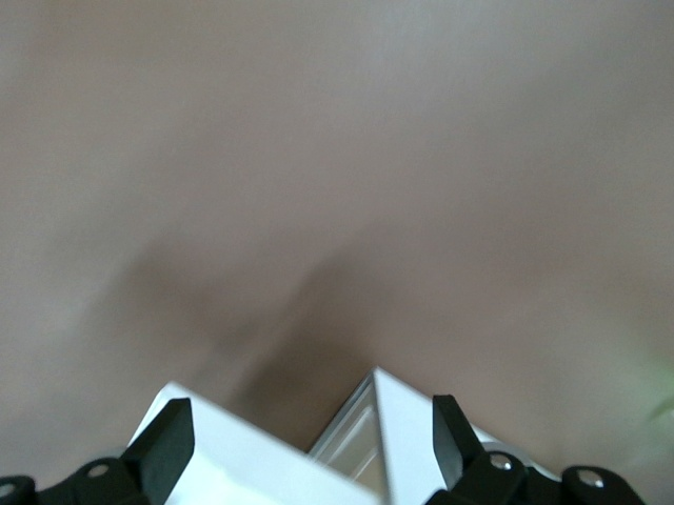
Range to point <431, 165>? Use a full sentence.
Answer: Measured from the camera, point <431, 165> is 479 mm away.
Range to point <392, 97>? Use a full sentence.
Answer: Measured from the camera, point <392, 97> is 460 mm away.
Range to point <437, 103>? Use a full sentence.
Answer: Measured from the camera, point <437, 103> is 461 mm away.
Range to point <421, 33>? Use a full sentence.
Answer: Measured from the camera, point <421, 33> is 442 mm away.
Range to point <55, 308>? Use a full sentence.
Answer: Measured from the camera, point <55, 308> is 536 mm away.
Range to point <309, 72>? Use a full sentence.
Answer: Measured from the camera, point <309, 72> is 455 mm away.
